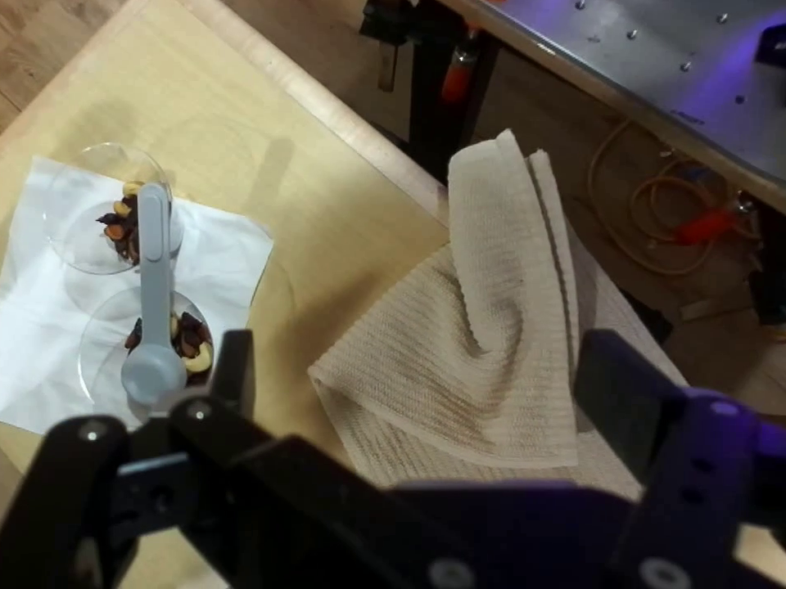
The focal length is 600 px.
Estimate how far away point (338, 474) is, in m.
0.09
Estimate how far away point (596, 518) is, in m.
0.09
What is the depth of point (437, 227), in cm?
42.8
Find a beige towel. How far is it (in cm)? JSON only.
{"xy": [444, 377], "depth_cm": 39.2}
